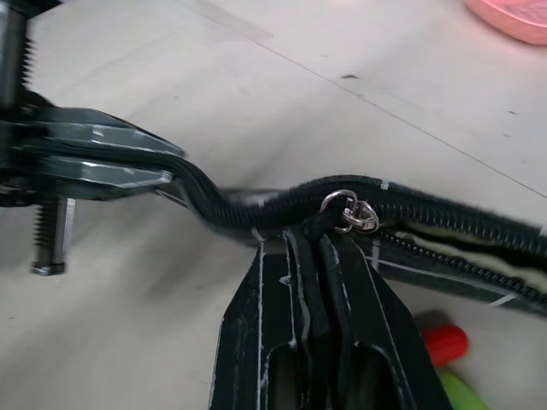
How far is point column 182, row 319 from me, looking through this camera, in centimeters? 20.2 cm
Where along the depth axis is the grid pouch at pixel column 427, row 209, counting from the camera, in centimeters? 8.9 cm
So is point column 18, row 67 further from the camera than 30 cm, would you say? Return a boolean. False
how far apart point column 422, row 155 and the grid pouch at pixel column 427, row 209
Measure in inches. 6.7 in
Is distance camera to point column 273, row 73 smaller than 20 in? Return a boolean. True
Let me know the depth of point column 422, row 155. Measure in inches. 9.4 in
